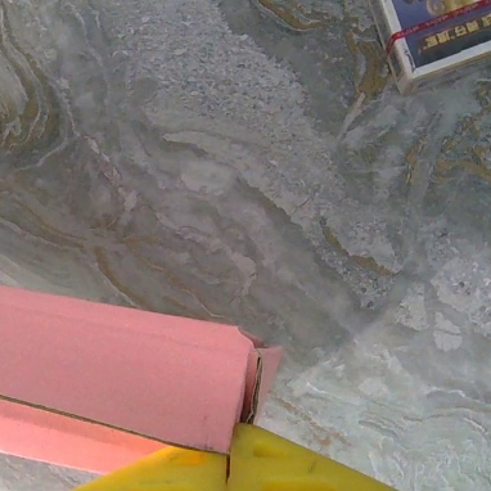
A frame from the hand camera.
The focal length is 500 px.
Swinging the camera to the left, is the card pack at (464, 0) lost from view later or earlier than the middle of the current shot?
Earlier.
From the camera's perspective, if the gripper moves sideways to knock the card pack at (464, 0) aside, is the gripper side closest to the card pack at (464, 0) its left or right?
Right.
